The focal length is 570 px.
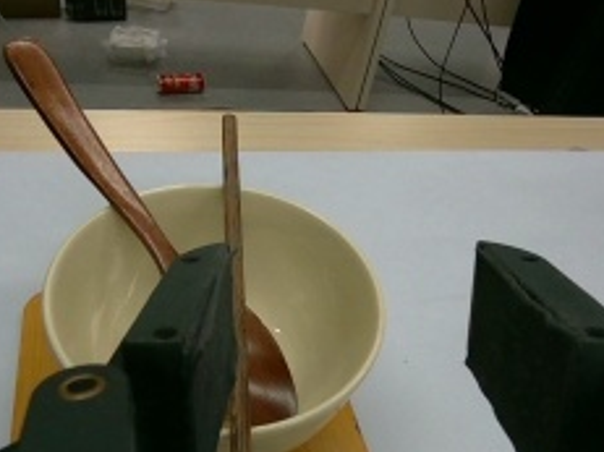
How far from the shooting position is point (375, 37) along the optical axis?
5.802 ft

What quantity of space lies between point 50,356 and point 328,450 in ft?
0.416

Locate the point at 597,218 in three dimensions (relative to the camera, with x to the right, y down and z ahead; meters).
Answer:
(0.219, -0.006, 0.417)

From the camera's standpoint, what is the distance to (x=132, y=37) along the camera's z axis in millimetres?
1945

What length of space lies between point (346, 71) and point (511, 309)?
1945mm

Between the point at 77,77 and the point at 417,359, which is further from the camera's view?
the point at 77,77

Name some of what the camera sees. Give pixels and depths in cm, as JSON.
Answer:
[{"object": "brown wooden spoon", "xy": [95, 152], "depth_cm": 22.5}, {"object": "cream bowl", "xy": [330, 286], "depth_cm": 24.5}]

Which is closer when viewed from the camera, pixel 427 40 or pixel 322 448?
pixel 322 448

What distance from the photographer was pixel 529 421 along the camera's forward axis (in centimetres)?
8.1

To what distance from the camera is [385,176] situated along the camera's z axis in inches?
16.10

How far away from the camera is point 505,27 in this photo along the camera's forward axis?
1.961 metres

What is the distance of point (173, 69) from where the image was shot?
1.927 metres

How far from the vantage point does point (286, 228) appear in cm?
25.4

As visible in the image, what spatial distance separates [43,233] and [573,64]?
1.532 m

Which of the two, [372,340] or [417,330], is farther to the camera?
[417,330]

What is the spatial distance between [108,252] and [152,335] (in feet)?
0.547

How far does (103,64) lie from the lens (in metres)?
1.866

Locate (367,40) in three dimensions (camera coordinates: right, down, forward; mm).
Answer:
(204, -578, 1786)
